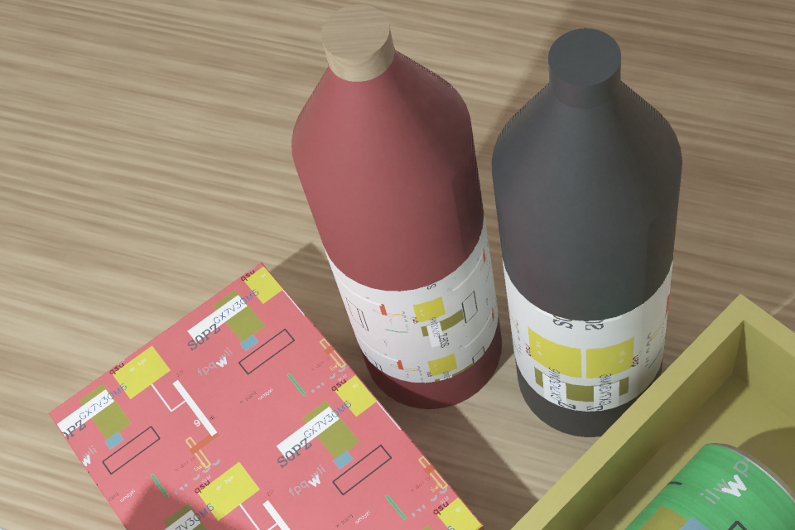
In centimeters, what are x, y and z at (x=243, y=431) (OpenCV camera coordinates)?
(-8.9, 9.6, 76.1)

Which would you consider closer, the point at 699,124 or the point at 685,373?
the point at 685,373

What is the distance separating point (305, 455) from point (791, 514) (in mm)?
265

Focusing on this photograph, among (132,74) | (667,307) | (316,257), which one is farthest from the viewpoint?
(132,74)

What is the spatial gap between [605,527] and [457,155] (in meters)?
0.265

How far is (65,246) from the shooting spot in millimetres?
913

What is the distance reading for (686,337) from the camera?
2.686 ft

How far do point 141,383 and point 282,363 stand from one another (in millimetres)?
86

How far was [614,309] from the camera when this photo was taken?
25.69 inches

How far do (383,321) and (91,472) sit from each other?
0.195 metres

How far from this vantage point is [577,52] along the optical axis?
54.9 centimetres

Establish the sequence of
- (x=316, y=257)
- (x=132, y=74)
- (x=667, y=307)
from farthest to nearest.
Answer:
(x=132, y=74)
(x=316, y=257)
(x=667, y=307)

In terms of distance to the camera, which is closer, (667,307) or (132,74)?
(667,307)

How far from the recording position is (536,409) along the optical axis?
797 mm

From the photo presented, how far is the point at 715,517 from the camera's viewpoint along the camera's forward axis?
683 millimetres

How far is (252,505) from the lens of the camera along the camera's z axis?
0.738m

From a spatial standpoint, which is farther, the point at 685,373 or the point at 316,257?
the point at 316,257

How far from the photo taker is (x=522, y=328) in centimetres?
70.9

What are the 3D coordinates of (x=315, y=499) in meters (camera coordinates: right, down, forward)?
(-0.046, 0.131, 0.735)

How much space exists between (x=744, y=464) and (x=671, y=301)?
160 millimetres

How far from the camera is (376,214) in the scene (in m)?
0.618

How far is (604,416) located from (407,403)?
12.4 centimetres

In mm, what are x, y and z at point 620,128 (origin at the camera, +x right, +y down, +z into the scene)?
(96, -59, 568)
